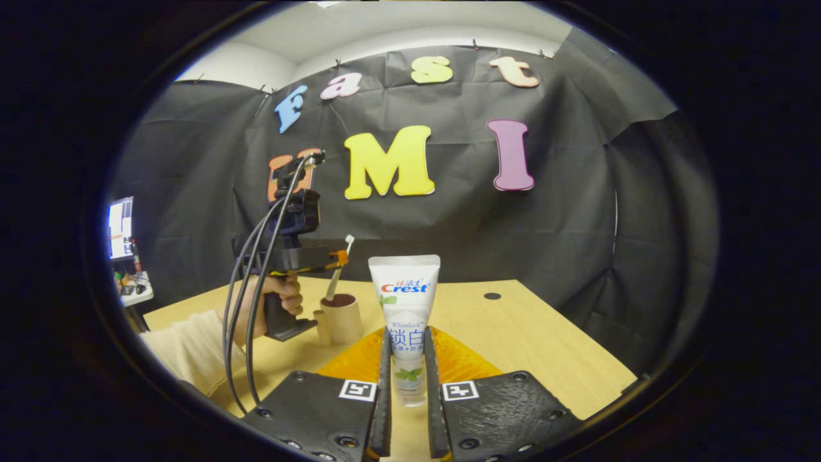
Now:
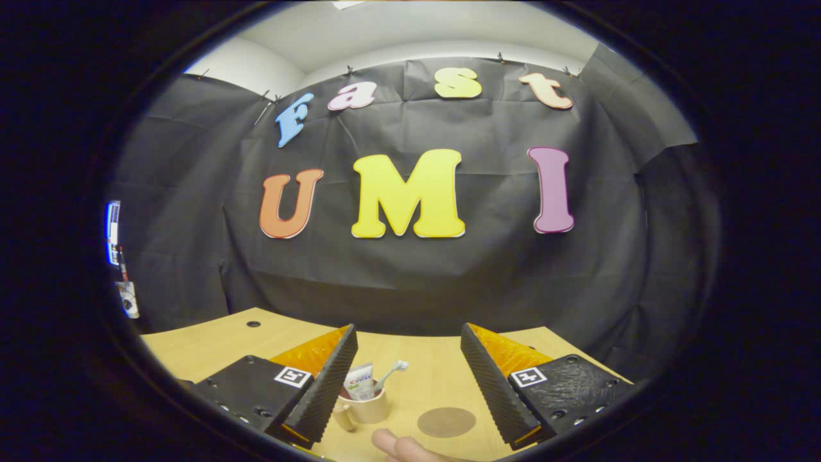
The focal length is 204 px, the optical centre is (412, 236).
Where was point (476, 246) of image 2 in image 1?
[445, 200]
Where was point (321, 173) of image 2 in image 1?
[318, 151]
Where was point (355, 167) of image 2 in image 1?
[345, 144]
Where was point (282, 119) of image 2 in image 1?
[280, 108]
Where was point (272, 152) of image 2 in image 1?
[274, 137]
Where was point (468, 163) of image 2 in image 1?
[437, 136]
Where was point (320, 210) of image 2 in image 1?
[318, 181]
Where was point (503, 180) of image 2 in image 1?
[467, 148]
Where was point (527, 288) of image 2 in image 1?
[493, 238]
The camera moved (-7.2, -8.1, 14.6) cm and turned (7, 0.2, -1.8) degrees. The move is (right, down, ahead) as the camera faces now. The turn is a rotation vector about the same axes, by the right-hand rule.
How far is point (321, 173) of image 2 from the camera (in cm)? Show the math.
Match in image 1: (318, 151)
Lens distortion: too large to triangulate
Estimated depth: about 67.6 cm
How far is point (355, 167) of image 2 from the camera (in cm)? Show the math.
Match in image 1: (345, 144)
Lens distortion: too large to triangulate
Estimated depth: about 65.5 cm
